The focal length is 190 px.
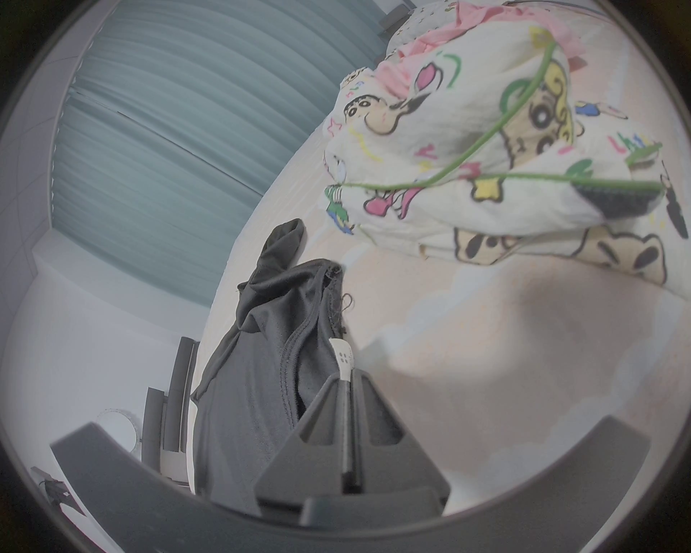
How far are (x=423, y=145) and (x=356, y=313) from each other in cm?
10.1

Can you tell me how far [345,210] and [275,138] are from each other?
4.830ft

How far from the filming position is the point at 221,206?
1.342m

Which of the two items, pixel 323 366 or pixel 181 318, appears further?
pixel 181 318

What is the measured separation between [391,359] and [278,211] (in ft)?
1.477

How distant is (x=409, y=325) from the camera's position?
0.301 ft

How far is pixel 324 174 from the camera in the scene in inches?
11.59

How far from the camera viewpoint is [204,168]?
1.093m

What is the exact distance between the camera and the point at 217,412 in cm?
21.5

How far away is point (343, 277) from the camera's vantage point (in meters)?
0.147

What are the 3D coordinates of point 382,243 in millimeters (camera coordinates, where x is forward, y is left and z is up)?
(117, -24, 21)

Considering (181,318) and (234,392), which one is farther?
(181,318)

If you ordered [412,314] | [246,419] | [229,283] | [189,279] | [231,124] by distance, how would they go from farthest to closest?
[189,279] → [231,124] → [229,283] → [246,419] → [412,314]

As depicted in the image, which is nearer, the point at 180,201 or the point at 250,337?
the point at 250,337

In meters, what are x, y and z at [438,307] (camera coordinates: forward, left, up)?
(0.084, -0.046, -0.015)

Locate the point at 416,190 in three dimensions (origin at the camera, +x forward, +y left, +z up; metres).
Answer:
(0.080, -0.034, 0.041)

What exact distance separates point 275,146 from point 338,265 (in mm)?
1470

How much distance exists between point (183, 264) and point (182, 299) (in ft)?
1.893

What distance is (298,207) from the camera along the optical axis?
1.047 feet

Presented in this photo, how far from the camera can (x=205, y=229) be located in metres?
1.432

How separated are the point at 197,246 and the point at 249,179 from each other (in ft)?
2.850

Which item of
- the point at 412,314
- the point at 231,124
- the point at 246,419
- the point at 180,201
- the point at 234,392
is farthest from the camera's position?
the point at 180,201

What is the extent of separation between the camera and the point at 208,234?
1477 millimetres
